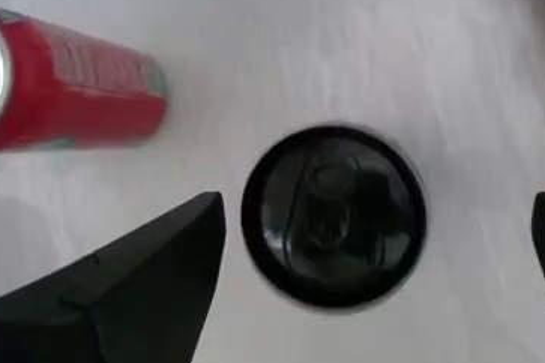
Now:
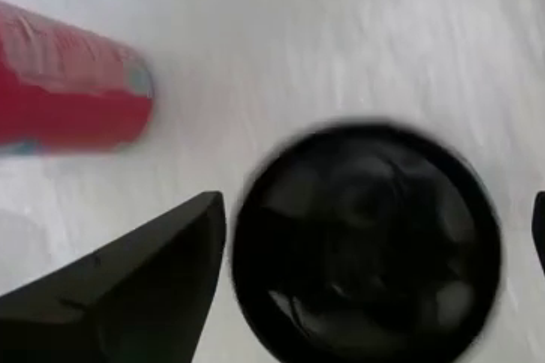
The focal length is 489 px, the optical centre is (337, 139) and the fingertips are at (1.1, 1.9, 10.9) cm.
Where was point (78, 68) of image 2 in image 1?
[107, 75]
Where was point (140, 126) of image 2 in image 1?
[156, 123]
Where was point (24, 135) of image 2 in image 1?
[68, 132]
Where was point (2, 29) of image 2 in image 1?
[52, 47]
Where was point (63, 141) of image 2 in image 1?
[95, 137]
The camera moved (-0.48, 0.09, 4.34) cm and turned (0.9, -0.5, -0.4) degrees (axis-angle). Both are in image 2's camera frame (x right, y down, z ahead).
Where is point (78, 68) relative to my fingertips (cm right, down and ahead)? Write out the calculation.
In image 1: (107, 75)
Lens distortion: small
With the camera's turn undone = (107, 75) rotated by (-0.9, 0.5, 0.4) degrees = (113, 81)
Parallax in x = 113 − 78 = 35 px
Pixels from centre = 113 − 337 = -224 px
Depth = (focal length × move right − pixels from centre × move ahead) / parallax = (489 × (-0.48) − (-224) × 4.34) / 35 = (-234.72 − (-972.16)) / 35 = 737.44 / 35 = 21.1 cm
Right of the camera = (x − centre x) × depth / focal length = (78 − 337) × 21.1 / 489 = -11.2 cm
Down from the camera = (y − centre y) × depth / focal length = (68 − 139) × 21.1 / 489 = -3.1 cm
Offset = (right, down, depth) − fingertips = (-11.2, -3.1, 21.1) − (1.1, 1.9, 10.9) = (-12.3, -5.0, 10.2) cm
If I closed now, would that point be between the fingertips? no
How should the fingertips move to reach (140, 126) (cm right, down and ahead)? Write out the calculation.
In image 1: (156, 123)
Lens distortion: small
With the camera's turn undone = (156, 123) rotated by (-0.9, 0.5, 0.4) degrees = (161, 129)
Parallax in x = 161 − 140 = 21 px
Pixels from centre = 161 − 337 = -176 px
Depth = (focal length × move right − pixels from centre × move ahead) / parallax = (489 × (-0.48) − (-176) × 4.34) / 21 = (-234.72 − (-763.84)) / 21 = 529.12 / 21 = 25.2 cm
Right of the camera = (x − centre x) × depth / focal length = (140 − 337) × 25.2 / 489 = -10.2 cm
Down from the camera = (y − centre y) × depth / focal length = (126 − 139) × 25.2 / 489 = -0.7 cm
Offset = (right, down, depth) − fingertips = (-10.2, -0.7, 25.2) − (1.1, 1.9, 10.9) = (-11.3, -2.6, 14.3) cm
If I closed now, would that point be between the fingertips? no
